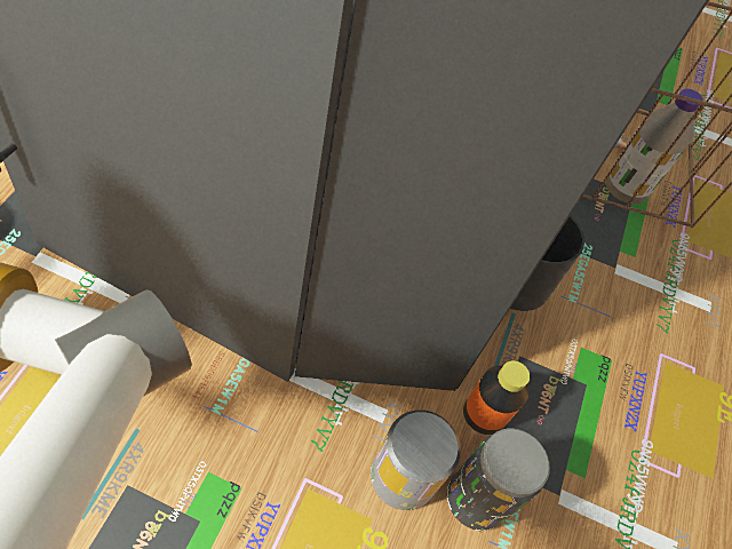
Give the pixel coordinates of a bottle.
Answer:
(496, 397)

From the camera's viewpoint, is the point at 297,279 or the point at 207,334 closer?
the point at 297,279

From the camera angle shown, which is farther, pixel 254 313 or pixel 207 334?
pixel 207 334

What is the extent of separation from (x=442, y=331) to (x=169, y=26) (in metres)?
0.40

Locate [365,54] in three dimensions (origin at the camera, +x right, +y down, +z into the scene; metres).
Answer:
(-0.001, -0.137, 0.435)

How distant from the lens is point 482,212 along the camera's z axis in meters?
0.56

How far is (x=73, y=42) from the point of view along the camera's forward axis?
531 mm

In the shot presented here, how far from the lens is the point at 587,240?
101.4 cm

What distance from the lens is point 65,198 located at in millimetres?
735

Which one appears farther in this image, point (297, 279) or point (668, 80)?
point (668, 80)

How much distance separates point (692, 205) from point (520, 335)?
0.38 m

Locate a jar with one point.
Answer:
[498,479]

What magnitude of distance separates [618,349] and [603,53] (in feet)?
1.86

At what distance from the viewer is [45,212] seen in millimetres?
785

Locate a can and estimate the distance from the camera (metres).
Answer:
(414, 459), 0.682 metres

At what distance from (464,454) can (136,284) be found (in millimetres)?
431

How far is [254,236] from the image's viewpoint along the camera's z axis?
2.026 ft

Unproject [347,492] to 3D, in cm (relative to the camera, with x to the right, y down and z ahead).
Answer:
(-2.1, 23.8, 76.4)

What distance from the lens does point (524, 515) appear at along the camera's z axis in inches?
30.79

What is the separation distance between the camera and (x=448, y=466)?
68.4 cm
